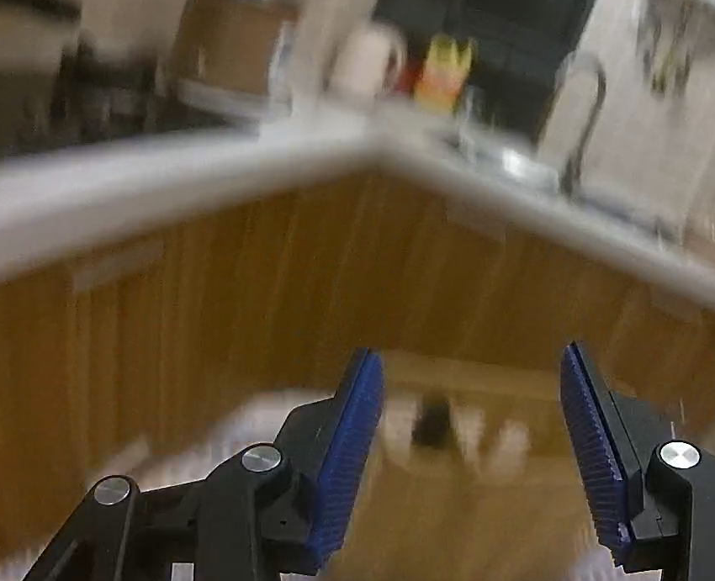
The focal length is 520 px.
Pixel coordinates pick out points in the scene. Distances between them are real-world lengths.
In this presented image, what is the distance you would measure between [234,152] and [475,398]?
20.02 inches

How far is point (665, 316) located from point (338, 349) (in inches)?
31.47

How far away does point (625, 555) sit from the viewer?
6.2 cm

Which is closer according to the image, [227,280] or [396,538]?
[396,538]

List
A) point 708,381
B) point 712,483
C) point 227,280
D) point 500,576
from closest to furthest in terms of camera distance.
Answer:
point 712,483, point 500,576, point 227,280, point 708,381

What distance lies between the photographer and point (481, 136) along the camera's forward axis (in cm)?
154.3

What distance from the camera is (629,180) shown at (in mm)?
1420

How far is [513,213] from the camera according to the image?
1047 mm

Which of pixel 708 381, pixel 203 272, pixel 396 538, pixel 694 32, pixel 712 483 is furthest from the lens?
pixel 694 32

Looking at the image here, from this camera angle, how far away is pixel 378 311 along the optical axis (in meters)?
1.250

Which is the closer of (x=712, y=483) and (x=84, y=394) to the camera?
(x=712, y=483)

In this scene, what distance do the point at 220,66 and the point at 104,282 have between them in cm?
57.7

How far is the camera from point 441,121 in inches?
61.48

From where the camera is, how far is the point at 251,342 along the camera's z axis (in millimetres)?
996

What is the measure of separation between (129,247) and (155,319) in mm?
143

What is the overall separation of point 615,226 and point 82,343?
1096 mm

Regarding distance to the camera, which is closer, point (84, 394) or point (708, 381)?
point (84, 394)

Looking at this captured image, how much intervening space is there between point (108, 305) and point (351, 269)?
0.736m

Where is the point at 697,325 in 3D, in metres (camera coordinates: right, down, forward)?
(0.743, 0.097, 0.969)

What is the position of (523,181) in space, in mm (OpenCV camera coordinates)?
(413, -274, 1230)

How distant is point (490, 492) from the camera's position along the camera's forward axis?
0.811 feet

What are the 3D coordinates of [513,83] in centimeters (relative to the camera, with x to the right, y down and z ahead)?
(48.5, -66.5, 151.4)

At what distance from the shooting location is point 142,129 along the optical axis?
62.2 centimetres
